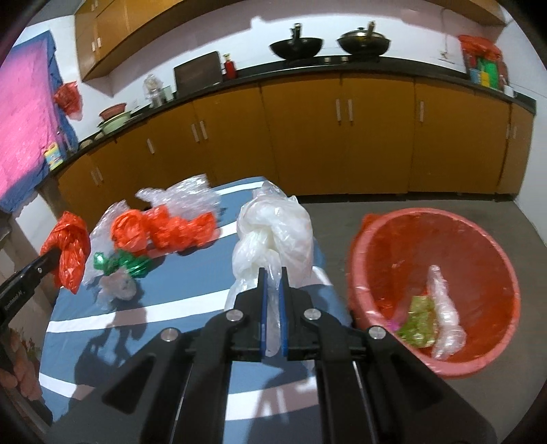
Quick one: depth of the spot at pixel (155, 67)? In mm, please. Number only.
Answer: 1251
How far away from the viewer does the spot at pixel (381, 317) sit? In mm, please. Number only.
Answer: 177
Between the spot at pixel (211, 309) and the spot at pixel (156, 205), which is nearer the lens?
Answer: spot at pixel (211, 309)
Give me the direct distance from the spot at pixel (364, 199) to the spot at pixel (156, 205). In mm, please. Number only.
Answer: 1118
